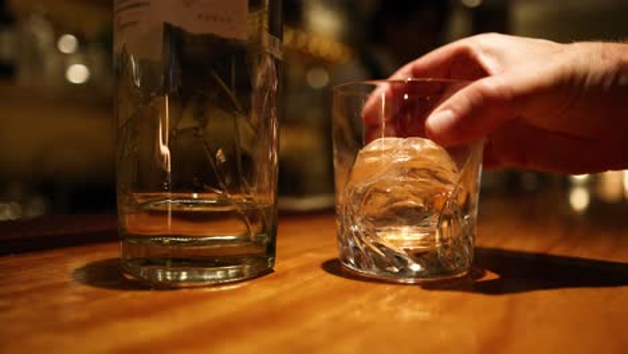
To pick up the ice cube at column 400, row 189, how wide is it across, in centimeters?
6.2 centimeters

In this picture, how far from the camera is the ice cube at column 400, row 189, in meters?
0.407 meters

